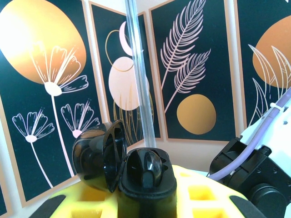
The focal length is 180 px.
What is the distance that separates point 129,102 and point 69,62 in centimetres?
33.1

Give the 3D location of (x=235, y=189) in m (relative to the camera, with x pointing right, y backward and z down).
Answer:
(0.095, -0.186, 0.083)

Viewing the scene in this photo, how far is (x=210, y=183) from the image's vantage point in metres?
0.070

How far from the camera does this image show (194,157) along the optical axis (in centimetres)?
82.5

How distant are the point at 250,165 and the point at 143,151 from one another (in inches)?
6.70

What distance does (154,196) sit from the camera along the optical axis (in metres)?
0.057

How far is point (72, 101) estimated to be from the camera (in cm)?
61.1

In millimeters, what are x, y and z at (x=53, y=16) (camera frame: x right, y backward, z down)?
(-291, -571, -300)

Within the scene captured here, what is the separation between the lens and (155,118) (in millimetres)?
915

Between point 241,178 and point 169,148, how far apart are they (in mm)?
719

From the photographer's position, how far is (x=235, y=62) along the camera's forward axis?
0.665 metres

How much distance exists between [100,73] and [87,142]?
685mm

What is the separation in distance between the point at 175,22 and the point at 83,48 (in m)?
0.401

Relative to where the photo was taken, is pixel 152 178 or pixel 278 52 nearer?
pixel 152 178

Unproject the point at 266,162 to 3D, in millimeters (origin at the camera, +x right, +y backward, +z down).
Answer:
(125, -182, 53)

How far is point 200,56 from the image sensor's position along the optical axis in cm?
73.3

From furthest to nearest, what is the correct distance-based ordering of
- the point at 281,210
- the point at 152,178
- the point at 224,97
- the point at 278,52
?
the point at 224,97 → the point at 278,52 → the point at 281,210 → the point at 152,178

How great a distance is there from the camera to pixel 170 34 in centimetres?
78.7

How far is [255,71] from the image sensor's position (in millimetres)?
633

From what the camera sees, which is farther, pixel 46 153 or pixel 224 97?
pixel 224 97

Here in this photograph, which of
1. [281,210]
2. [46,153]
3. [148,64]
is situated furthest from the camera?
[148,64]

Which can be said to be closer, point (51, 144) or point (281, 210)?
point (281, 210)

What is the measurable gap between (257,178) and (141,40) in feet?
2.680
